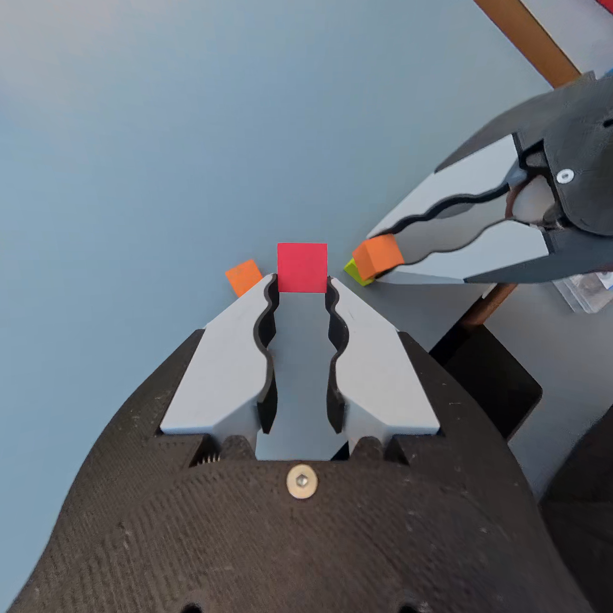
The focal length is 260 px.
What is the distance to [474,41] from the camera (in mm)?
293

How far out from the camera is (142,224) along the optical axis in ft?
0.745

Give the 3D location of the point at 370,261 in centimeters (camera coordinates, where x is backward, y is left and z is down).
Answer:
(-19.1, -4.8, -3.3)

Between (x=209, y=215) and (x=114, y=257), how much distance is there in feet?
0.288

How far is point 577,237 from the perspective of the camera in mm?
126

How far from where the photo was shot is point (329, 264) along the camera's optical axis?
246 millimetres

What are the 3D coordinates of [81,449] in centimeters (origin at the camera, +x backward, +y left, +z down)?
(-20.3, 17.8, 11.3)

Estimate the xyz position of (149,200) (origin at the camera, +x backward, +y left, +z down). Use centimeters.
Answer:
(-23.0, 14.0, -9.5)

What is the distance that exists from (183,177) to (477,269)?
250 millimetres

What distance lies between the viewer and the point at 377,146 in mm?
265

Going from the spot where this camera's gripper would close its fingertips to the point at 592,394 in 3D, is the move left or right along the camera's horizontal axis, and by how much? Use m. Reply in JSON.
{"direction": "right", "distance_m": 0.296}

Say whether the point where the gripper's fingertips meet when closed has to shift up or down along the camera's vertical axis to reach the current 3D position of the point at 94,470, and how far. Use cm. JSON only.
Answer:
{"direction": "down", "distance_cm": 5.0}

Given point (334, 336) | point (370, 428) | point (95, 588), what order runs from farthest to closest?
point (334, 336) > point (370, 428) > point (95, 588)

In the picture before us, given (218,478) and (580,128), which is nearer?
(218,478)

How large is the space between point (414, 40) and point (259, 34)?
0.170 metres

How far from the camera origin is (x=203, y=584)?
3.8 centimetres

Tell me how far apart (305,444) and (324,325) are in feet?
0.348

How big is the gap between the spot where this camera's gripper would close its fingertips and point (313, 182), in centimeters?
14.6

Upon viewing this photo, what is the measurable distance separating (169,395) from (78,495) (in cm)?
2.5

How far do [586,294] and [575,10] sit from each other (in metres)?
0.327

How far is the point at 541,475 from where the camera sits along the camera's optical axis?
0.823ft

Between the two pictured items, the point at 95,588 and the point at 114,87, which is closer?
the point at 95,588

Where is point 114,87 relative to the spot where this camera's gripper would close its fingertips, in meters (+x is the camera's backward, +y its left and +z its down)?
(-0.083, 0.176, -0.187)

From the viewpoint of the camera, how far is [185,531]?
44 millimetres

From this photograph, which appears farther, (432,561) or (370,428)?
(370,428)

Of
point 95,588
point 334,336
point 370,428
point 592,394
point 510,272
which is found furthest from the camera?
point 592,394

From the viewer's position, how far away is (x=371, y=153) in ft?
0.864
